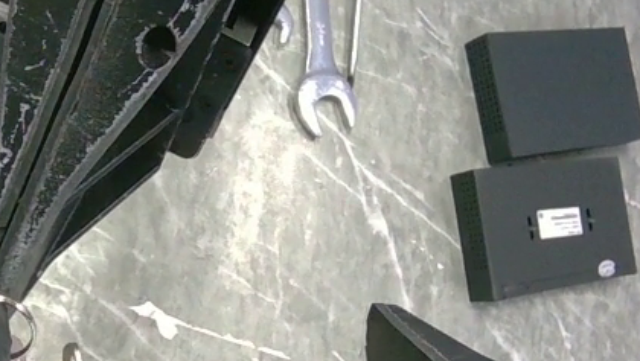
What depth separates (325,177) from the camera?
18.90 inches

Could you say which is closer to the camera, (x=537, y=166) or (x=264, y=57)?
(x=264, y=57)

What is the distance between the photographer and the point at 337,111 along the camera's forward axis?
495 millimetres

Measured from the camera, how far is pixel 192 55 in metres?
0.17

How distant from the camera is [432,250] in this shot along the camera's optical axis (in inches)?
20.36

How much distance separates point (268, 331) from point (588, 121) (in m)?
0.33

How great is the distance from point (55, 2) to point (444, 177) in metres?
0.43

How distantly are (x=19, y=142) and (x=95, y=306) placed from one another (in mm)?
265

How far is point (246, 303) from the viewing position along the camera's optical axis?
432 millimetres

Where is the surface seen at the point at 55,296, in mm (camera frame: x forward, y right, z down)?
(369, -157, 68)

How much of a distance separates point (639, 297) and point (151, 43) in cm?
59.1

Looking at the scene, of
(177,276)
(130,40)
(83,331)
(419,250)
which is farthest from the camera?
(419,250)

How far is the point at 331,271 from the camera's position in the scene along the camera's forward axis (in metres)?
0.47

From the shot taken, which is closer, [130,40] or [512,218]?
[130,40]

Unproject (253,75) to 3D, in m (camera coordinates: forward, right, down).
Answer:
(0.464, -0.048, -0.072)

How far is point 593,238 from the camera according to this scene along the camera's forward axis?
572 millimetres

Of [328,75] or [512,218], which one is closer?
[328,75]

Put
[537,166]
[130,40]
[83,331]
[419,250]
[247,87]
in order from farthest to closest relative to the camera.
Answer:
1. [537,166]
2. [419,250]
3. [247,87]
4. [83,331]
5. [130,40]

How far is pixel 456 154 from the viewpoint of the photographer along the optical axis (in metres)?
0.55

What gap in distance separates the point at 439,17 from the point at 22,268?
474 millimetres

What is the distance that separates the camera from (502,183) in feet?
1.74

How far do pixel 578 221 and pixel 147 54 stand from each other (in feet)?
1.61

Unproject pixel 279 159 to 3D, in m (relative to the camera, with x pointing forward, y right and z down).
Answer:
(0.464, -0.030, -0.014)
